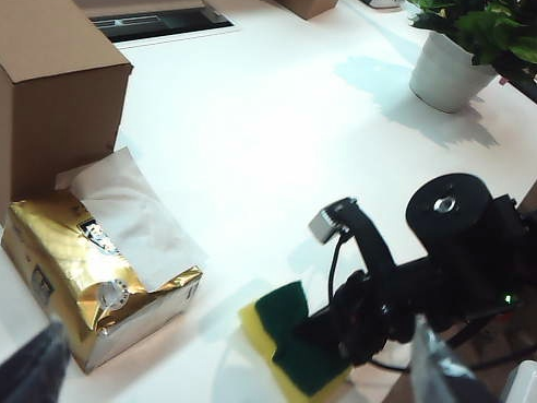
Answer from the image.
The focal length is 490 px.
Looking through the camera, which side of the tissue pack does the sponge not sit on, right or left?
Left.
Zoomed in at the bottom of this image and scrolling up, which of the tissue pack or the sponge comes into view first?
The sponge.
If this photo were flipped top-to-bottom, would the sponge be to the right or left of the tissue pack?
Right.
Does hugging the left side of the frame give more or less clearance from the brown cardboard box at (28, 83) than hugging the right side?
Less.
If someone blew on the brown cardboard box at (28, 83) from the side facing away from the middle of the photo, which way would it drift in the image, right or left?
Right.
